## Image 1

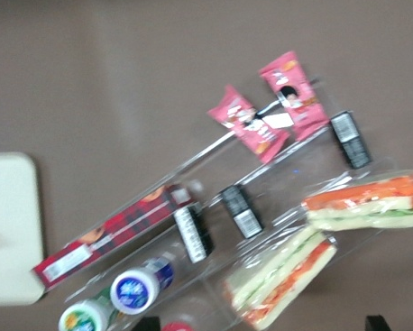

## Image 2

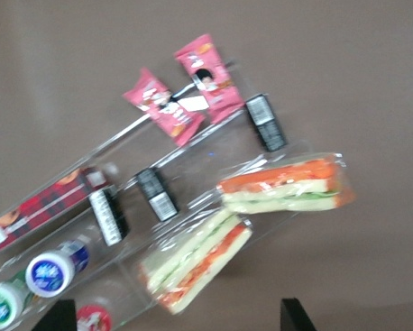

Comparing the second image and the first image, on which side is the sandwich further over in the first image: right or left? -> right
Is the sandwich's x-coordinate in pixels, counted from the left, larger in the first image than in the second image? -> yes
